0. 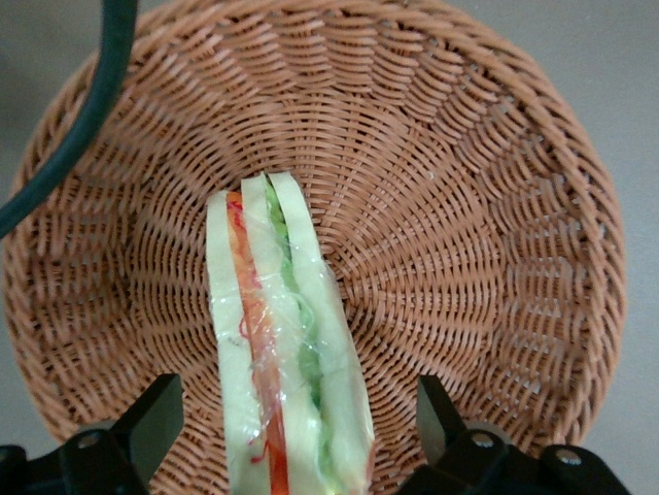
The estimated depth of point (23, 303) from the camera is 193 mm.
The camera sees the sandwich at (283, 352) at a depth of 146 mm.
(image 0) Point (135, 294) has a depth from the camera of 235 mm.
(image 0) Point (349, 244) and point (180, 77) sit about 117 mm from each other.
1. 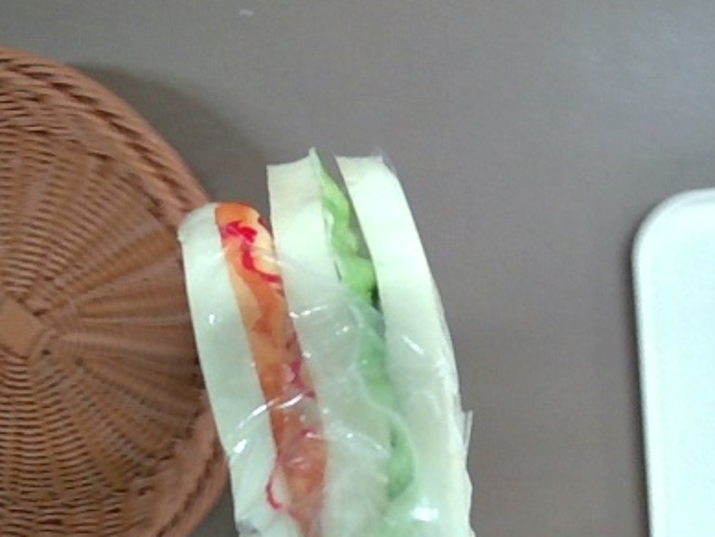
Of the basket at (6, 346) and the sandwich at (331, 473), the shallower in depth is the sandwich.
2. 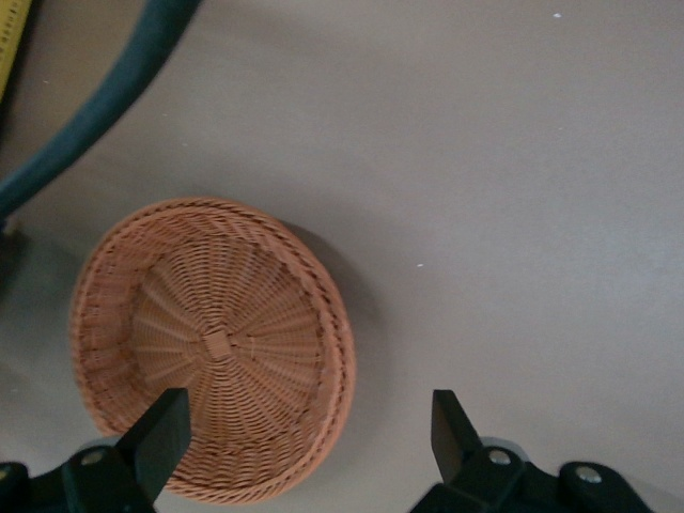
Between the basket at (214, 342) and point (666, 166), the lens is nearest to point (666, 166).
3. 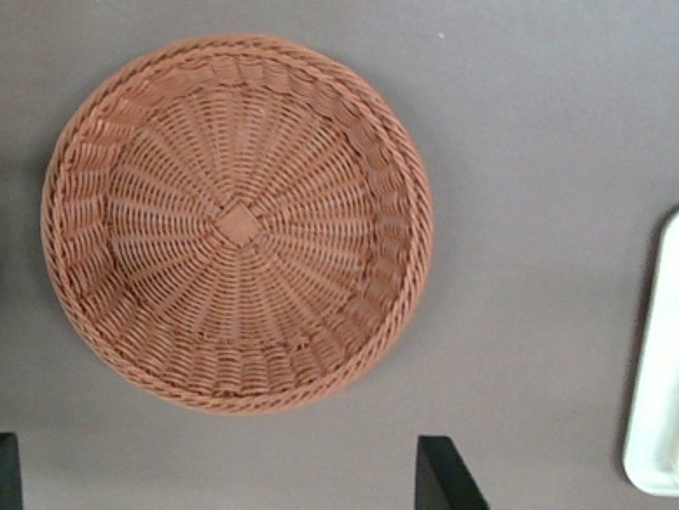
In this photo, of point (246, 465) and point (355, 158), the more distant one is point (246, 465).
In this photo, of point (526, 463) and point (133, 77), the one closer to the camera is point (133, 77).
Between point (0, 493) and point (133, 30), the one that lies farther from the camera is point (133, 30).
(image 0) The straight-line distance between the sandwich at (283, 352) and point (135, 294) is 133 mm.
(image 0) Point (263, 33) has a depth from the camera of 179 mm.
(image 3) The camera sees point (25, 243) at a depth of 548 mm.
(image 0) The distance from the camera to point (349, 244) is 219 mm.
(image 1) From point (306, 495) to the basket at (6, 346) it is 364 mm.
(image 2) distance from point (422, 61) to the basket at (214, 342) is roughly 334 mm
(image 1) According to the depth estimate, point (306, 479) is 112 mm from the camera.
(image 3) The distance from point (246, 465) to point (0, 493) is 504 mm.
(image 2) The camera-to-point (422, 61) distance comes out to 367 mm.
